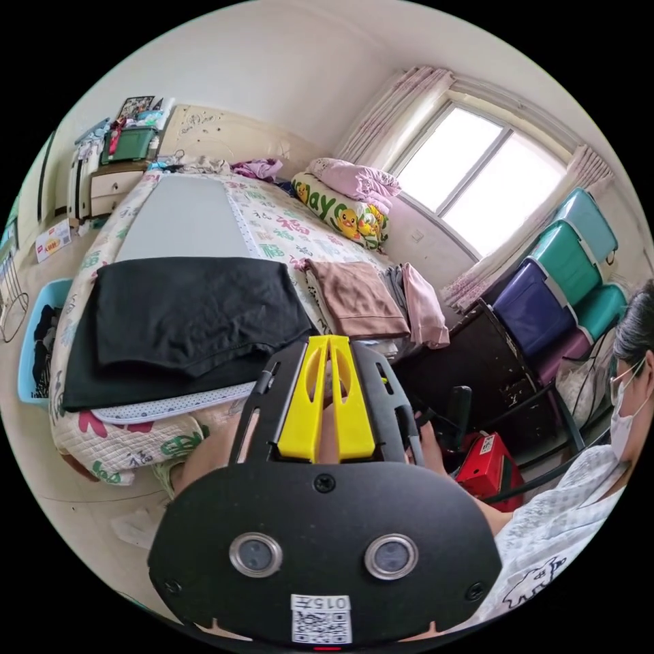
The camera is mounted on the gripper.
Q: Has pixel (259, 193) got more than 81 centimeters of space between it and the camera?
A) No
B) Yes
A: B) Yes
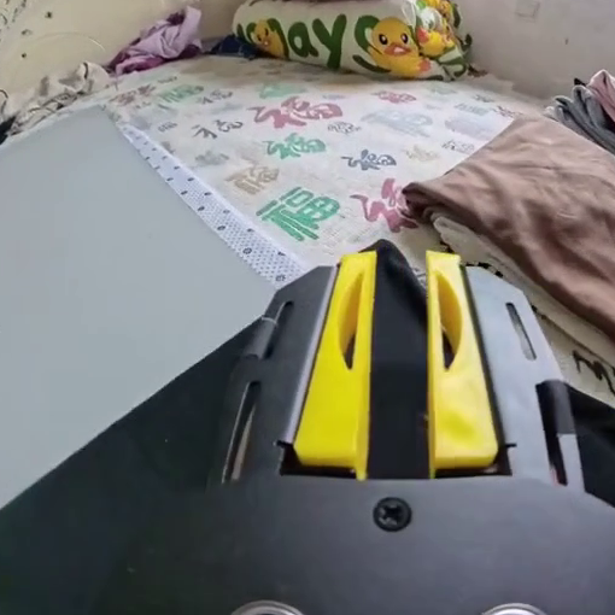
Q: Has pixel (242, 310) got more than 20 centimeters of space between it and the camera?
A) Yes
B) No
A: A) Yes
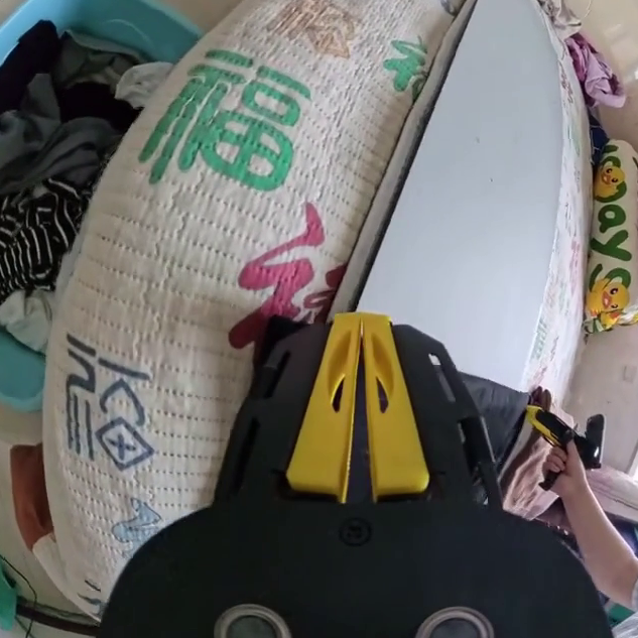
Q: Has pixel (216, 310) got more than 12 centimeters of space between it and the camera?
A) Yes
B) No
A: A) Yes
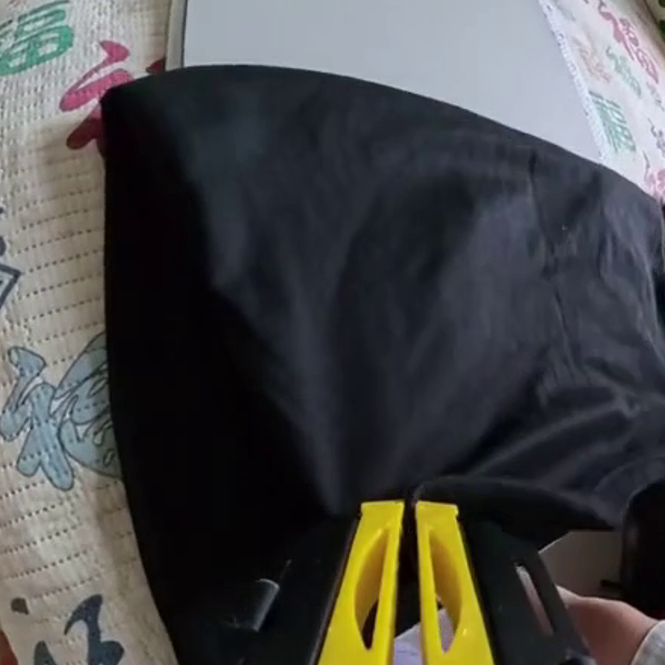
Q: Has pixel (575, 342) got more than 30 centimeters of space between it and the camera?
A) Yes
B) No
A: A) Yes
